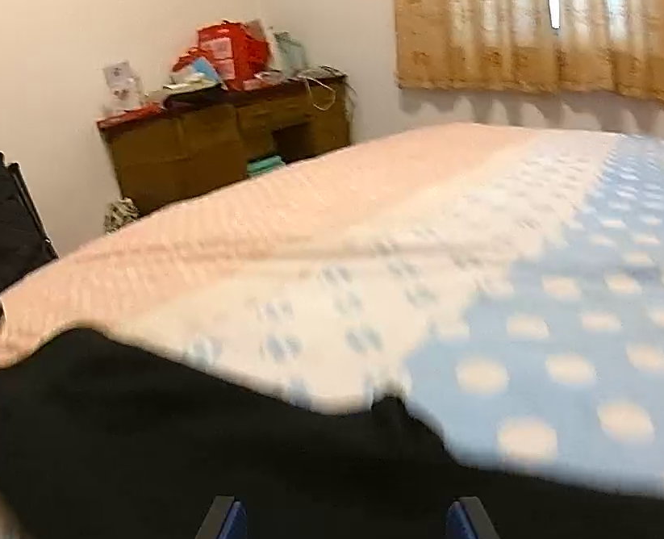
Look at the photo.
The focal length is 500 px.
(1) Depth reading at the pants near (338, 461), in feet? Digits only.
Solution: 0.6
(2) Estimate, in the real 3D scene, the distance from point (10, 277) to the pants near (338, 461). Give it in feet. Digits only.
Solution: 5.9
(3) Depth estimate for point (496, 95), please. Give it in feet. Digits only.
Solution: 7.2
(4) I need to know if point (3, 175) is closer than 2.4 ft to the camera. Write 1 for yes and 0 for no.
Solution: 0
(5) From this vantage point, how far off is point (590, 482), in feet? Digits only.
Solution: 0.6
